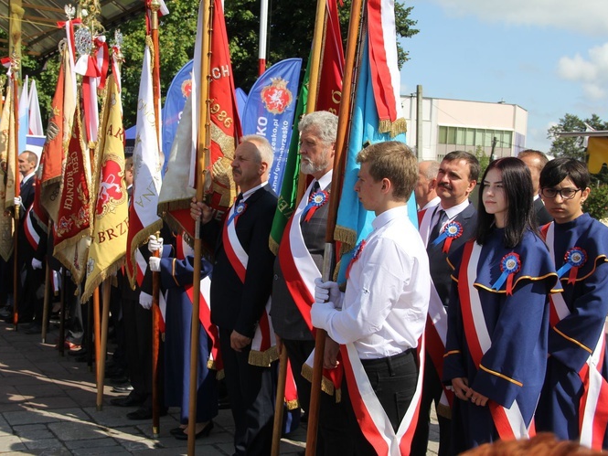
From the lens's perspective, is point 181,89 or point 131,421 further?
point 181,89

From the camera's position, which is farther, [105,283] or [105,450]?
[105,283]

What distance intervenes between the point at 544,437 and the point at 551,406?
2.82m

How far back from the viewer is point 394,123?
3.77m

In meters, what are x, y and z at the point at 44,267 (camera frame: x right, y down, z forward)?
(-3.34, 0.51, 9.49)

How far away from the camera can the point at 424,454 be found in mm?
4031

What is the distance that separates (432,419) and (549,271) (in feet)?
10.7

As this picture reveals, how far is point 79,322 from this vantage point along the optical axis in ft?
27.9

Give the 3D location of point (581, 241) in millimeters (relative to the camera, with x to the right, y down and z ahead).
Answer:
(1461, 72, 3943)

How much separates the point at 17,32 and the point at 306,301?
12386 mm

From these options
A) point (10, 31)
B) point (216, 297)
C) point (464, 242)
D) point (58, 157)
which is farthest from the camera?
point (10, 31)

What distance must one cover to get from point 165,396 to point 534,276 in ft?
10.4

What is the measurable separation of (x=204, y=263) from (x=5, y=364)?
3432 mm

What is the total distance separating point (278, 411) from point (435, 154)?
6291 cm

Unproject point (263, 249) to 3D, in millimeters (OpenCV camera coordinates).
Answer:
(-243, 127, 4473)

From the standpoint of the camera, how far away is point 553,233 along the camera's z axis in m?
4.08

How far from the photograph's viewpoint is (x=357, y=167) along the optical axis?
3.63m

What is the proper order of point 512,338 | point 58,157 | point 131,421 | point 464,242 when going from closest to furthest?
point 512,338
point 464,242
point 131,421
point 58,157

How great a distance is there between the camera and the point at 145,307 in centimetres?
562

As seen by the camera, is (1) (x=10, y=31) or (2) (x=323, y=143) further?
(1) (x=10, y=31)

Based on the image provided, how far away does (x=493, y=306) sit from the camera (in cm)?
345

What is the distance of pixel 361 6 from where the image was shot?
3.88 m

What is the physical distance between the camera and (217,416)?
5.88 metres
